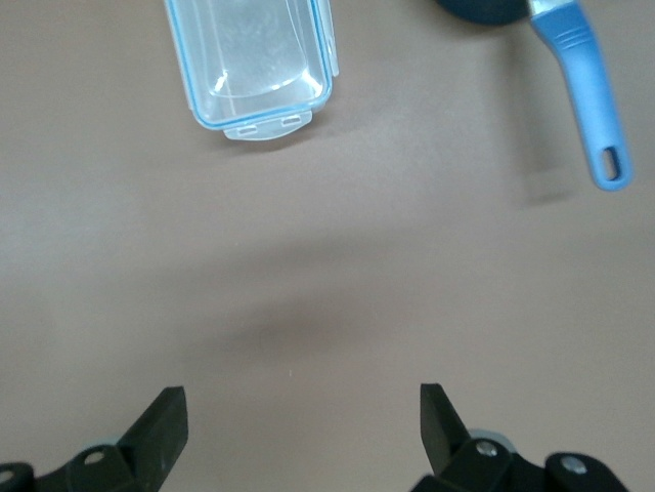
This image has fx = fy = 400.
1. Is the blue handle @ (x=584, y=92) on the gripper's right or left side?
right
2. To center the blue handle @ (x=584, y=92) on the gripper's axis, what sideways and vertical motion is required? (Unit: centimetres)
right by 21.4 / up by 16.4
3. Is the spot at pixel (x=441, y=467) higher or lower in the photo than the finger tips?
lower
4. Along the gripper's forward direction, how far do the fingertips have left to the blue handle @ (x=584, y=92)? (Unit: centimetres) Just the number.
16.4
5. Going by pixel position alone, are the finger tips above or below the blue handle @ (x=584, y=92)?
below
